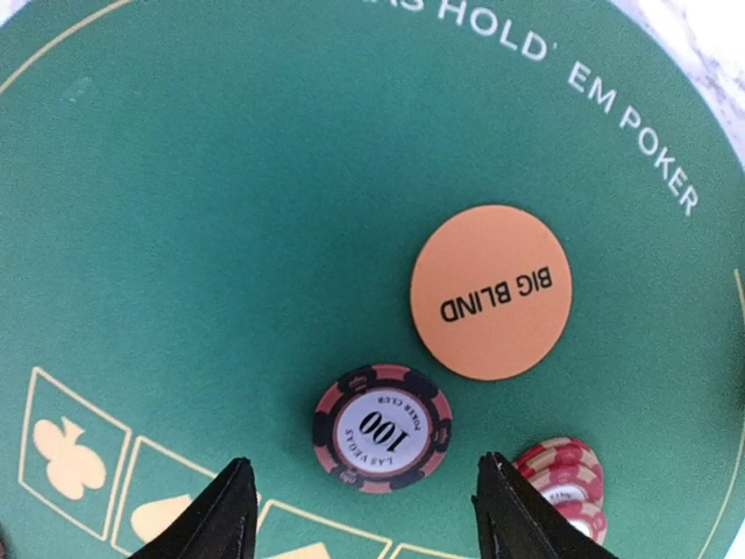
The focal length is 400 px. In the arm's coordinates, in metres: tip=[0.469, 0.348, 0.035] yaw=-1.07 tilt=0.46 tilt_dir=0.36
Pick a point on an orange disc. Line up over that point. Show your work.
Orange disc: pixel (491, 291)
Going straight down, the gripper lands at: (364, 458)
Gap right in the picture ≈ 0.037 m
Gap up in the picture ≈ 0.047 m
Picture right, in the arm's axes = (cos(yaw), sin(yaw)) = (cos(-1.07), sin(-1.07)) = (0.480, -0.877)
Picture up, in the arm's axes = (-sin(yaw), cos(yaw)) = (0.877, 0.480)
Move = gap right × picture right + gap up × picture up = 0.037 × (0.480, -0.877) + 0.047 × (0.877, 0.480) = (0.059, -0.010) m
Goal = tip + move = (0.469, 0.348) + (0.059, -0.010) = (0.528, 0.338) m
Length of the move = √(0.059² + (-0.010)²) = 0.060 m
Lined up to begin with (within 0.02 m)? 0.060 ≥ 0.02, so no
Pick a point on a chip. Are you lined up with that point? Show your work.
Chip: pixel (382, 427)
Going straight down, the gripper lands at: (364, 458)
Gap right in the picture ≈ 0.005 m
Gap up in the picture ≈ 0.010 m
Picture right, in the arm's axes = (cos(yaw), sin(yaw)) = (cos(-1.07), sin(-1.07)) = (0.480, -0.877)
Picture up, in the arm's axes = (-sin(yaw), cos(yaw)) = (0.877, 0.480)
Move = gap right × picture right + gap up × picture up = 0.005 × (0.480, -0.877) + 0.010 × (0.877, 0.480) = (0.011, 0.000) m
Goal = tip + move = (0.469, 0.348) + (0.011, 0.000) = (0.480, 0.348) m
Length of the move = √(0.011² + 0.000²) = 0.011 m
Lined up (within 0.02 m)? 0.011 < 0.02, so yes
